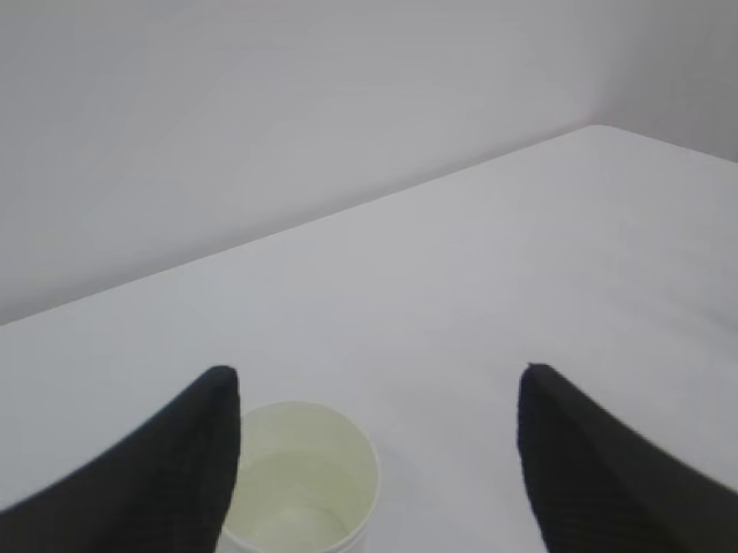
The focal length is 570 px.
The axial distance from the jaws to the cup at (303, 482) is 12.3 cm.
Aligning the fingers with the cup at (303, 482), as seen in the wrist camera, takes a vertical move of 13.3 cm down.
To line the gripper up with the cup at (303, 482), it needs to move 3.6 cm to the left.
